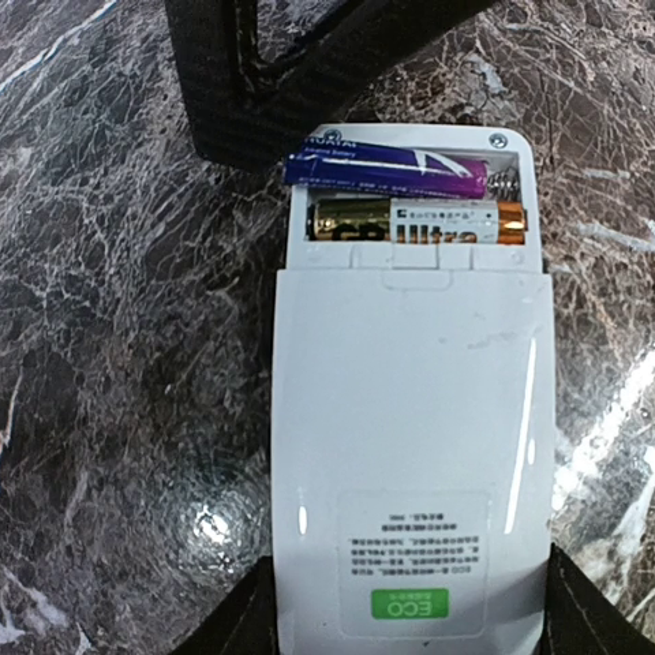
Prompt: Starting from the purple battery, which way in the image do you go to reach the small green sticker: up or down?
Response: Down

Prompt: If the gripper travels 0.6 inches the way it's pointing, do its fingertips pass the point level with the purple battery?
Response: No

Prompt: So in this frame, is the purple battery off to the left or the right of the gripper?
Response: Left

